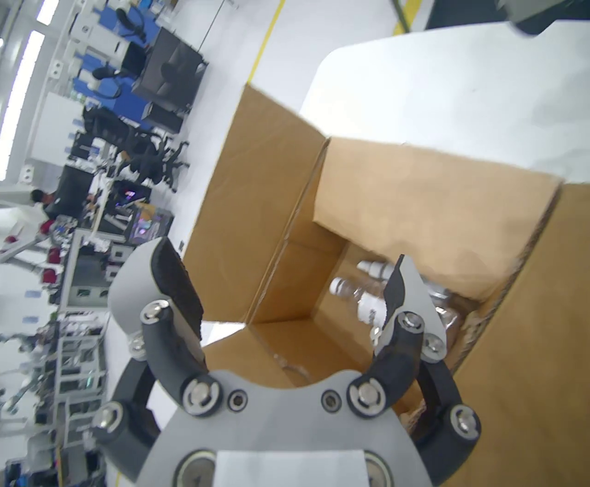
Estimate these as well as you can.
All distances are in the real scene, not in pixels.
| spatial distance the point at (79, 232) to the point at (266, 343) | 326.5 cm |
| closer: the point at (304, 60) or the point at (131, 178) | the point at (304, 60) |
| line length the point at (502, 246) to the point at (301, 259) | 25.1 cm |
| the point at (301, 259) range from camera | 36.9 cm |
